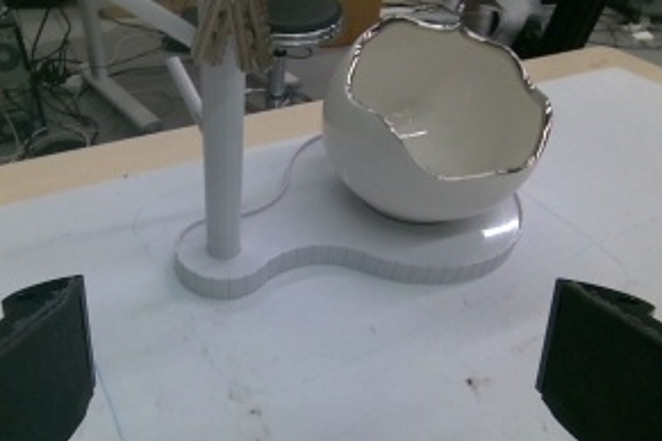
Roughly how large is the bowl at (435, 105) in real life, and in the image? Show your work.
Real span ≈ 12.5 cm
Edge pixels: (334, 73), (528, 174)
Apparent span = sqrt((528 - 334)^2 + (174 - 73)^2) = 219 px
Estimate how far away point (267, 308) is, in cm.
28.6
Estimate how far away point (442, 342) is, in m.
0.276
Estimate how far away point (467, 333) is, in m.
0.282
